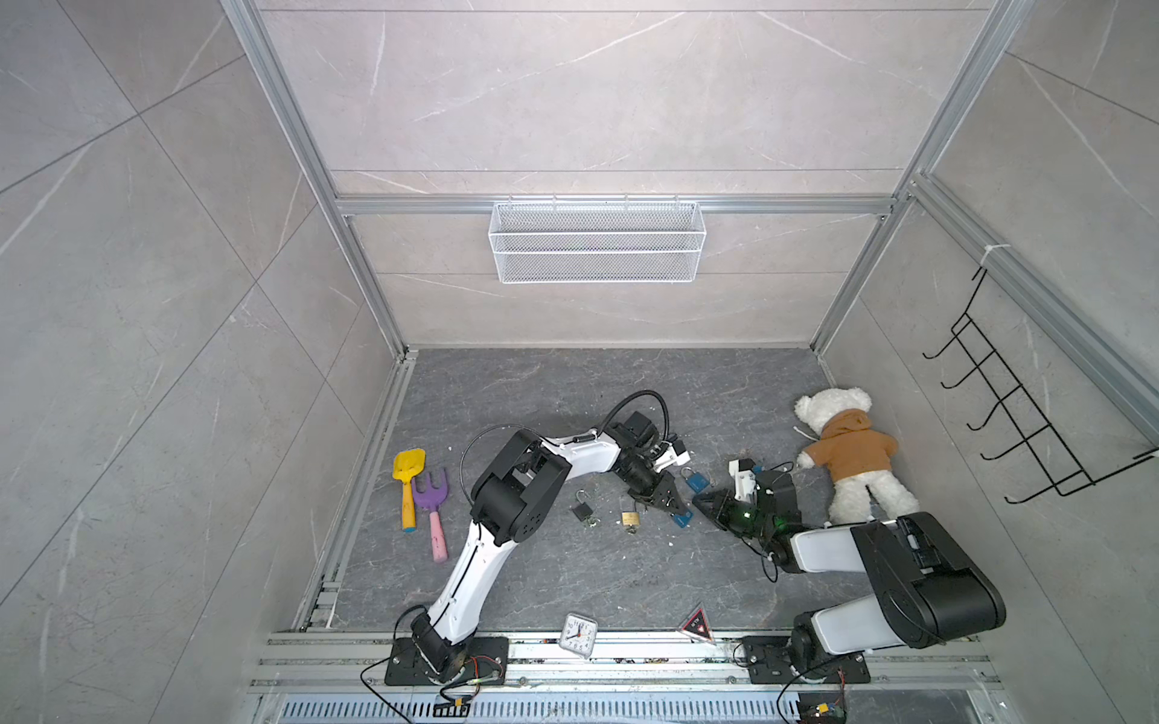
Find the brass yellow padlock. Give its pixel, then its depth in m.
(629, 518), 0.911 m
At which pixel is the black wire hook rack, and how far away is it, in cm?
(972, 374), 76.3 cm
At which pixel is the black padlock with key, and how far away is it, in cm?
(584, 512), 91.7 cm
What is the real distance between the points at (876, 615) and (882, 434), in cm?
58.7
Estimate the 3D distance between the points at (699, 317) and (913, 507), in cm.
64.4
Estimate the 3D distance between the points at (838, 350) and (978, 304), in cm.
44.9
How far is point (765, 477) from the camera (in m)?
0.768
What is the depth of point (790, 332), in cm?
124.8
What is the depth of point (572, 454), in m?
0.638
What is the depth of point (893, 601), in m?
0.466
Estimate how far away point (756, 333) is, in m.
1.244
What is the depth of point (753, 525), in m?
0.802
